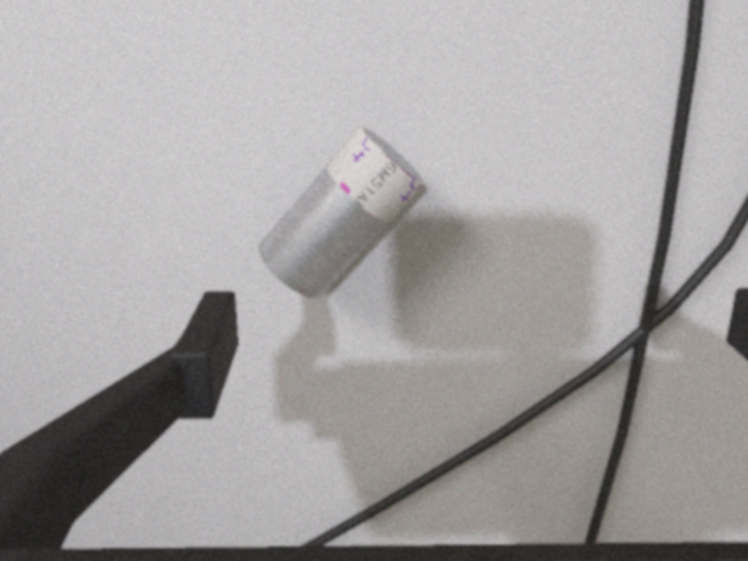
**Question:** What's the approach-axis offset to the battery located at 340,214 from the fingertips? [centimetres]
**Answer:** 6.0 centimetres

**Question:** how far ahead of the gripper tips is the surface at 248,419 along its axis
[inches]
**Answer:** 3.5 inches

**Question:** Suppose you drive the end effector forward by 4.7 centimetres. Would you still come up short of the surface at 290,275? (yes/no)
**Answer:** Yes

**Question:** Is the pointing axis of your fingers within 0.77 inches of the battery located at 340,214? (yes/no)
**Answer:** No

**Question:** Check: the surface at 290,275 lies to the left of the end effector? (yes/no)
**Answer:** Yes

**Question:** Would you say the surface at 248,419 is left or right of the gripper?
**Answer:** Left

